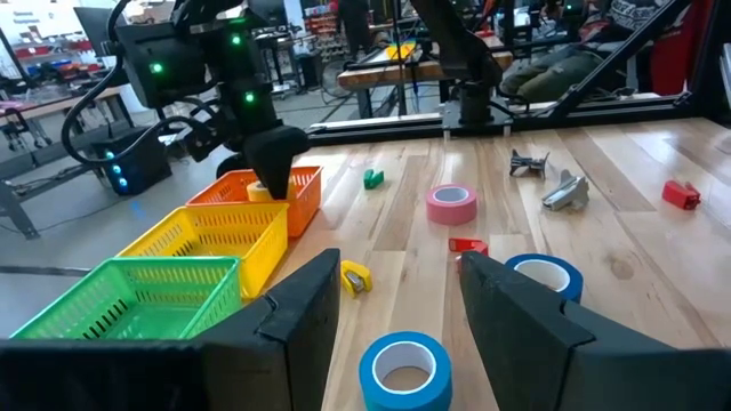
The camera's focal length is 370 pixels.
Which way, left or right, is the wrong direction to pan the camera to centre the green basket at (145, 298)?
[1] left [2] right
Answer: [2]
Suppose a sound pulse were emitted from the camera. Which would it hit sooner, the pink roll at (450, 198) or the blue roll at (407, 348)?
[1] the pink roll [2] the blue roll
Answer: [2]
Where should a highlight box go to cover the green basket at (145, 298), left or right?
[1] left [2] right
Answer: [1]
